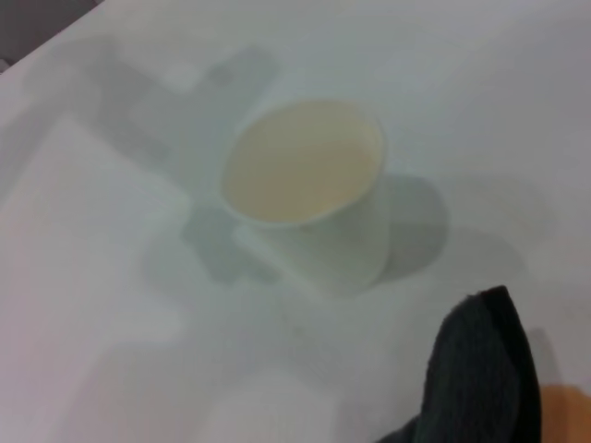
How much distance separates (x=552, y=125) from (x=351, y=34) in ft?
0.533

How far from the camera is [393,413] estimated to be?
0.258m

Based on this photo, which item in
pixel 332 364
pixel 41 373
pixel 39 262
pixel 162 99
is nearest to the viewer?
pixel 332 364

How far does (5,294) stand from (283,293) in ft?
0.638

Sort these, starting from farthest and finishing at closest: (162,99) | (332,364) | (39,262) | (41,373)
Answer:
(162,99) → (39,262) → (41,373) → (332,364)

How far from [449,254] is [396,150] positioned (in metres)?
0.079

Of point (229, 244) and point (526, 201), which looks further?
point (229, 244)

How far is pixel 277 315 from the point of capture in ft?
0.992

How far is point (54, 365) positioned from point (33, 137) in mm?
211

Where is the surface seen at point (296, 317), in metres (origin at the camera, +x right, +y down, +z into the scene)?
(-0.003, 0.050, 0.298)

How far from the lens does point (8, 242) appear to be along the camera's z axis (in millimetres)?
397

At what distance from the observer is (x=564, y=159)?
30.3 cm

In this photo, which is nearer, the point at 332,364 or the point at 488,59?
the point at 332,364

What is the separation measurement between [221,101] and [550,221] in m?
0.241

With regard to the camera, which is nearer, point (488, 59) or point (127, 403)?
point (127, 403)

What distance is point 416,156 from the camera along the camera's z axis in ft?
1.091

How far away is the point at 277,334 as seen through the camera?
29.6 centimetres

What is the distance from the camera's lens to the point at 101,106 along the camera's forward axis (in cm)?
45.1

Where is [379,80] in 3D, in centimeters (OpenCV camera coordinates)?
(5.2, -9.5, 37.6)

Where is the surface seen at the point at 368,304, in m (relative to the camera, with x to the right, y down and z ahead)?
(0.035, 0.042, 0.290)

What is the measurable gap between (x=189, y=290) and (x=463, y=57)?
22.7 centimetres

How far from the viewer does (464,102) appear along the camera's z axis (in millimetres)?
344

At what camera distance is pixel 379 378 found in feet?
0.879
